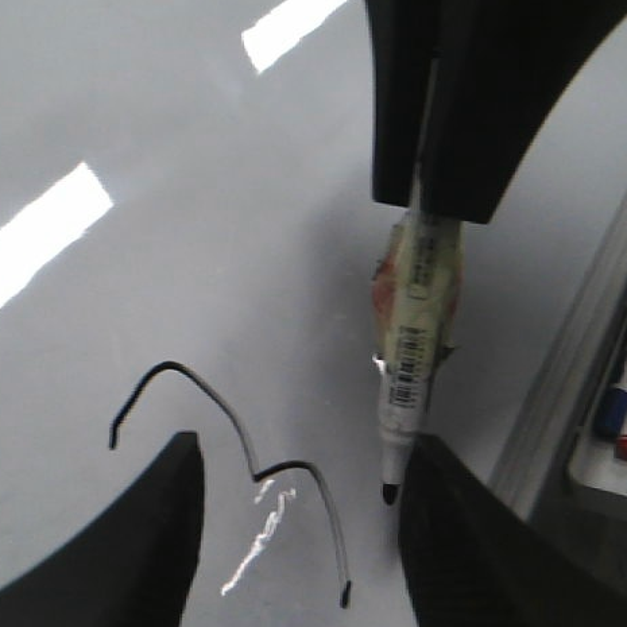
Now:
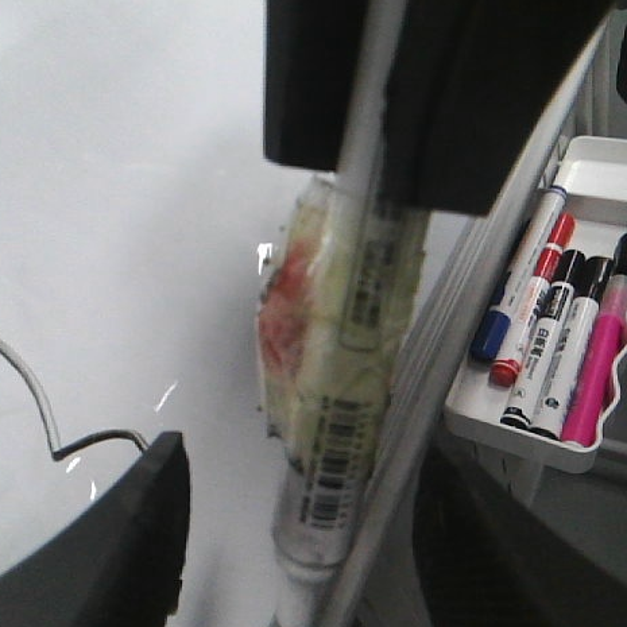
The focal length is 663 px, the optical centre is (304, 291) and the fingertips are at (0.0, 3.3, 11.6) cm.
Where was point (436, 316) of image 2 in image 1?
[550, 384]
